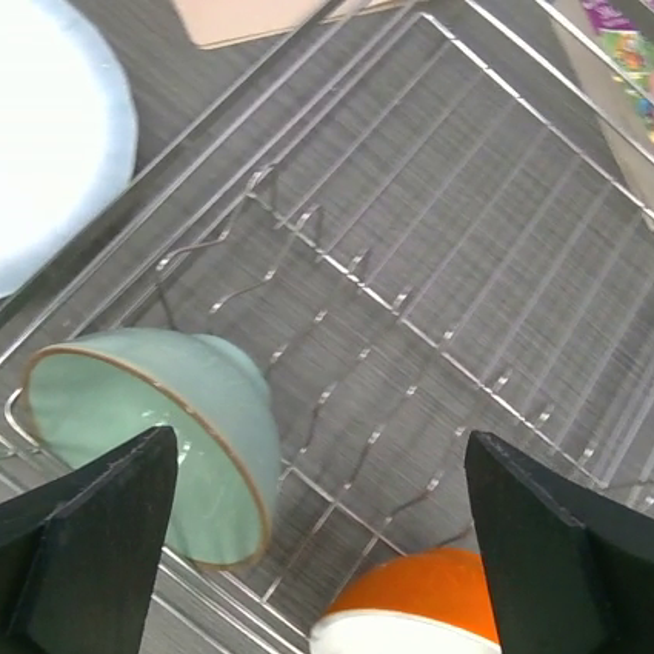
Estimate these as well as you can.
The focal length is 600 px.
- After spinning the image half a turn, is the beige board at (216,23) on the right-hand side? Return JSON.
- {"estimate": "yes"}
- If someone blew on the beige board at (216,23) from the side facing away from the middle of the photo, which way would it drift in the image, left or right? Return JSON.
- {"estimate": "right"}
